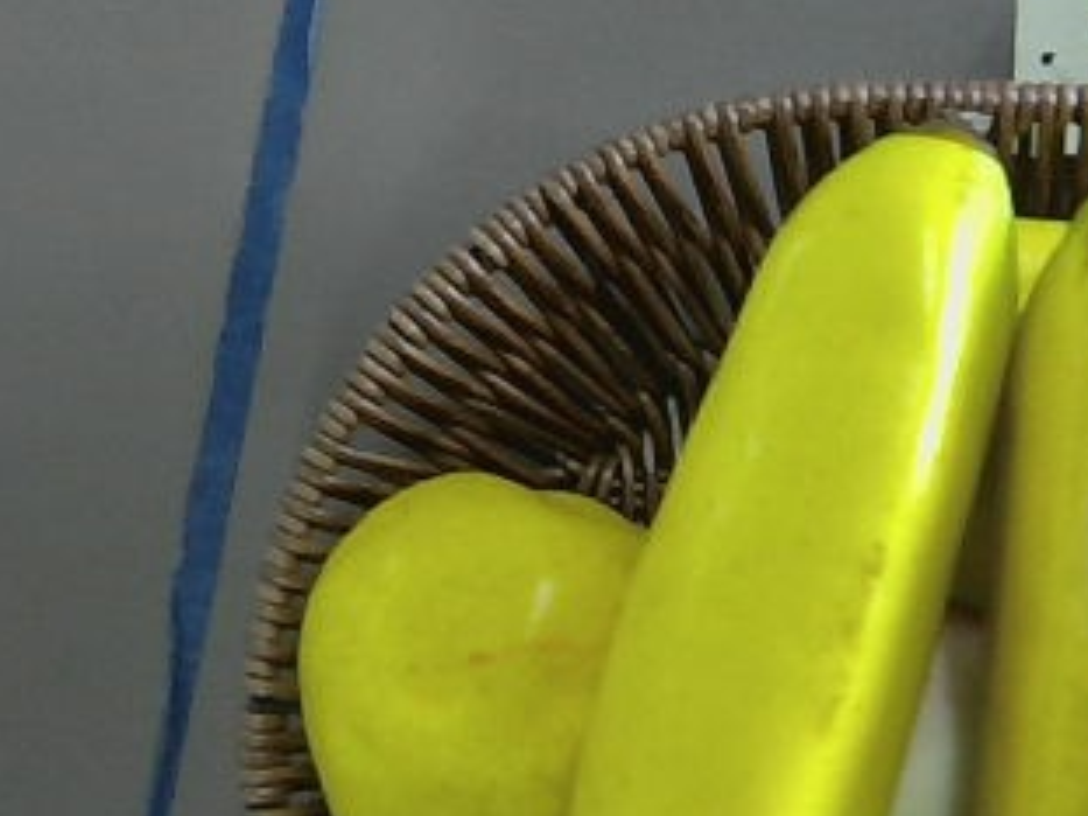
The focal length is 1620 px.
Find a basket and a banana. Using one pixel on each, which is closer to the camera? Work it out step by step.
Basket: at (547, 358), depth ≈ 31.7 cm
Banana: at (781, 604), depth ≈ 21.5 cm
Comparison: 21.5 < 31.7
Answer: banana
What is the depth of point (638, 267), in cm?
31.2
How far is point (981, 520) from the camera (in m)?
0.226
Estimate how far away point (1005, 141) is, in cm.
28.8
